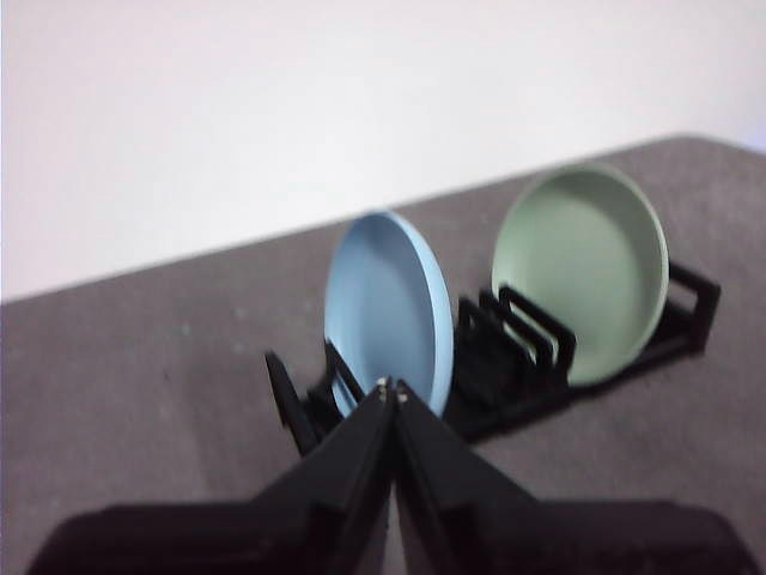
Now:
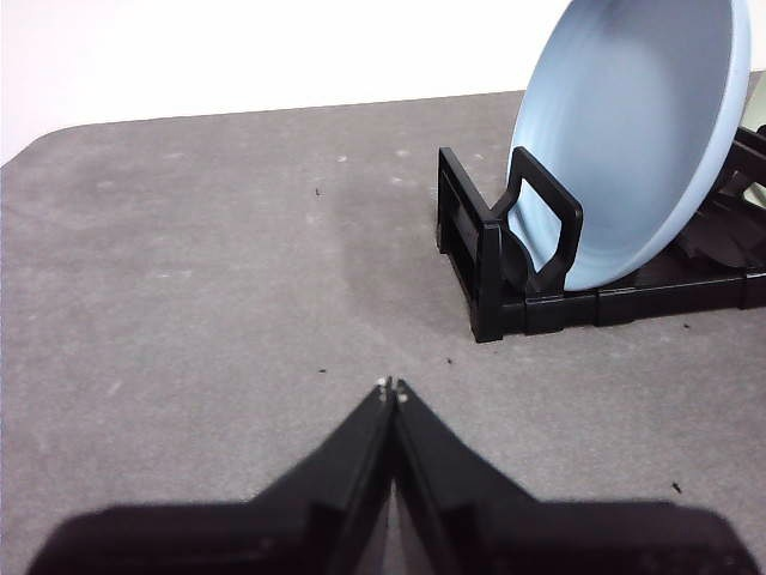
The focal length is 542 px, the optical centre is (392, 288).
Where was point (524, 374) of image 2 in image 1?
hidden
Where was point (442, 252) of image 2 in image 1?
[283, 429]
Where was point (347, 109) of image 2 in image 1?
[184, 265]
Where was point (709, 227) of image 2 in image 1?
[477, 366]
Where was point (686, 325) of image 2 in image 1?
hidden
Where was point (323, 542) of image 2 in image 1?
on the gripper
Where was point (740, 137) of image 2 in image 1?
[485, 296]
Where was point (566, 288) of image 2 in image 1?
hidden
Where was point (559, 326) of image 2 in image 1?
hidden
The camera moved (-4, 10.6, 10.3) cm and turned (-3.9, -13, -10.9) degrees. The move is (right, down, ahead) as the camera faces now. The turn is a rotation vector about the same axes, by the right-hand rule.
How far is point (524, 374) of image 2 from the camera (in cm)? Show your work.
In image 1: hidden, so can't triangulate
Depth: about 29.7 cm
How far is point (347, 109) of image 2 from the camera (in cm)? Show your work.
In image 1: (184, 265)
Lens distortion: small
With the camera's turn undone = (184, 265) rotated by (3.9, 13, 10.9) degrees = (325, 205)
Disparity in y = 205 - 109 = 96 px
Pixels from centre = 205 - 288 = -83 px
Depth = (focal length * move down - pixels from centre * move ahead) / disparity = (542 * 10.6 - (-83) * 10.3) / 96 = (5745.2 - (-854.9)) / 96 = 6600.1 / 96 = 68.8 cm
